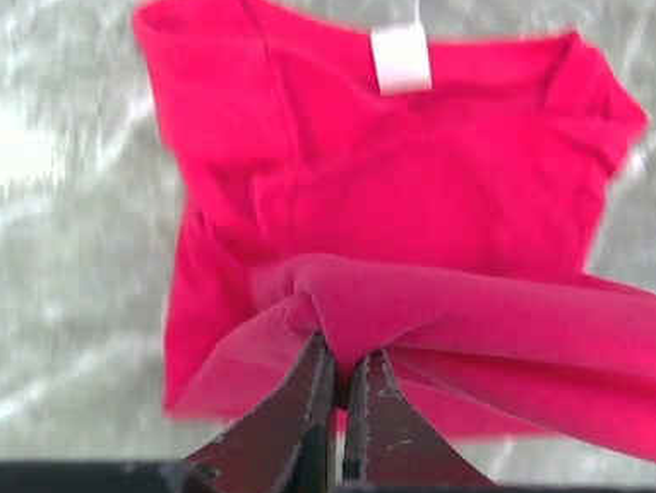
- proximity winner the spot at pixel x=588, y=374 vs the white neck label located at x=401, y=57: the spot at pixel x=588, y=374
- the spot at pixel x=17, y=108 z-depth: 286 millimeters
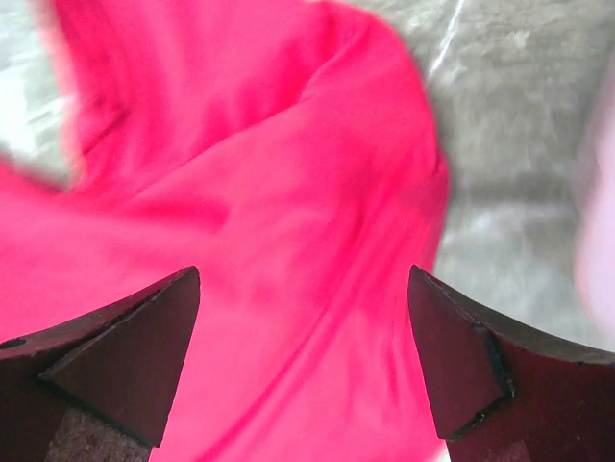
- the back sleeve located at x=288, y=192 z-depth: 237 millimeters
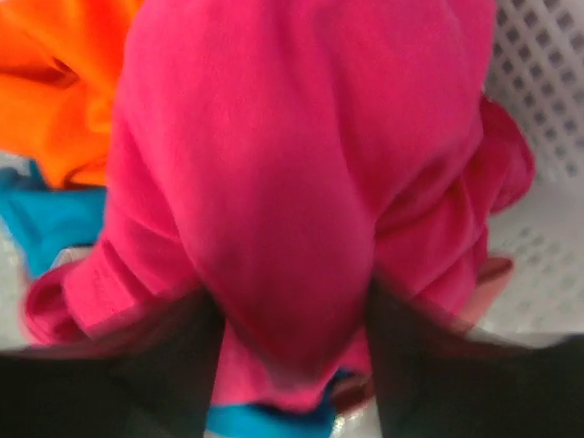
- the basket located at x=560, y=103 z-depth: 188 millimeters
